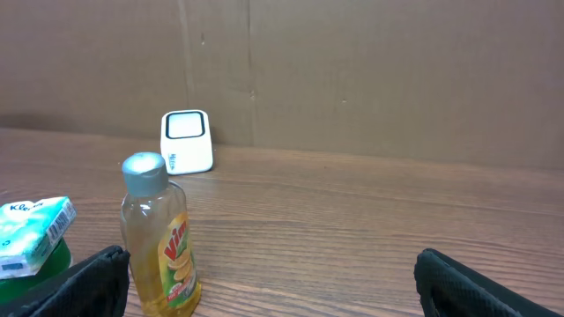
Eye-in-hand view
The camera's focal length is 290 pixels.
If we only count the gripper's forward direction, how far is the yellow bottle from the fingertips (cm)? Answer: 10.8 cm.
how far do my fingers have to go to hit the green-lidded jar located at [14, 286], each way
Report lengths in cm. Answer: Left 20.5 cm, down 11.1 cm, forward 8.5 cm.
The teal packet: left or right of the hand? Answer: Left.
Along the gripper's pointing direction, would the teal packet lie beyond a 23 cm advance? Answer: No.
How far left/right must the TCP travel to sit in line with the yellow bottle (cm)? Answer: Left 9.8 cm.
